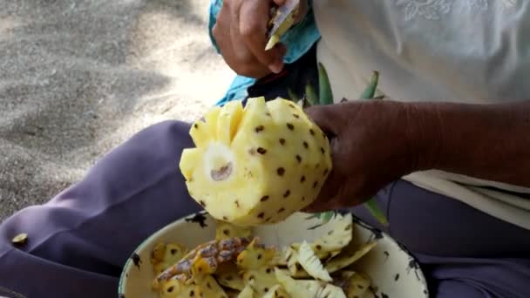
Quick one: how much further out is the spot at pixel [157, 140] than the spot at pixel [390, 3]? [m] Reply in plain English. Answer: The extra depth of the spot at pixel [157, 140] over the spot at pixel [390, 3] is 0.195 metres.
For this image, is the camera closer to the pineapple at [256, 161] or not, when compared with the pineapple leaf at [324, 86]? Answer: Yes
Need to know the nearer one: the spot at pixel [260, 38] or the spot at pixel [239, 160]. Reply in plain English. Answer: Of the spot at pixel [260, 38] and the spot at pixel [239, 160], the camera is closer to the spot at pixel [239, 160].
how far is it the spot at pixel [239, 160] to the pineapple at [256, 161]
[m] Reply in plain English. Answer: The vector from the spot at pixel [239, 160] to the pineapple at [256, 161] has a length of 0.019 metres.
